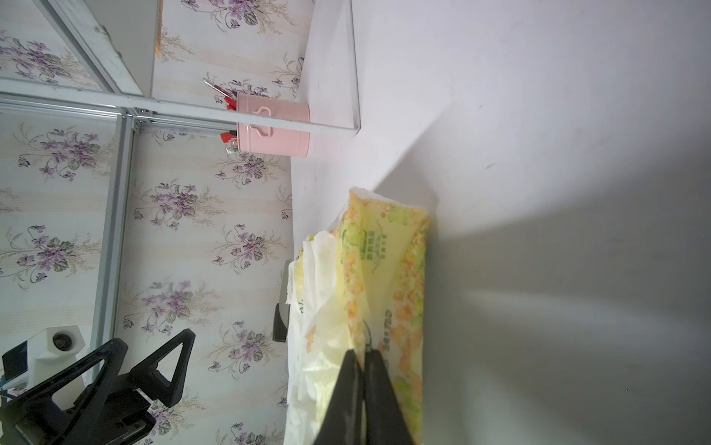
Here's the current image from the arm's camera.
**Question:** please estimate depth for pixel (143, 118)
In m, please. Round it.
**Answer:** around 0.61 m

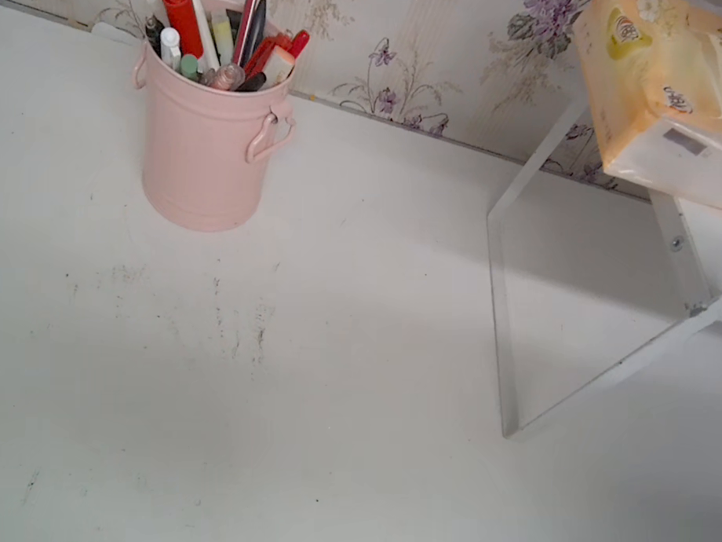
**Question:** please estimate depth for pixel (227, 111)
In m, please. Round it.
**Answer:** around 0.31 m

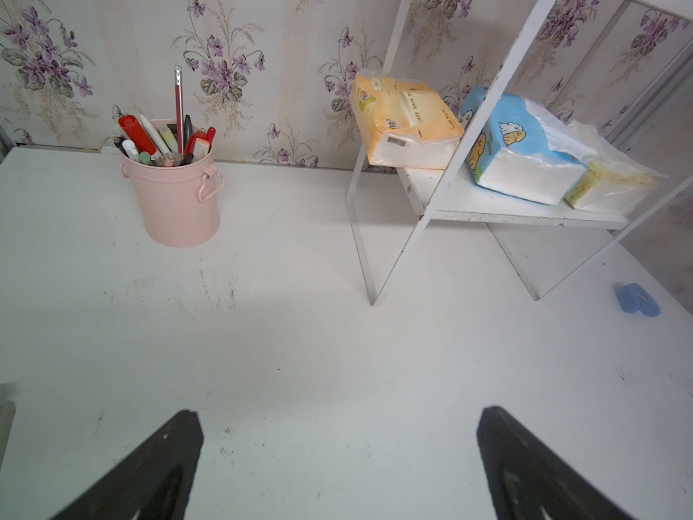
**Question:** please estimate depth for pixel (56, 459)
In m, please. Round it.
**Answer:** around 0.23 m

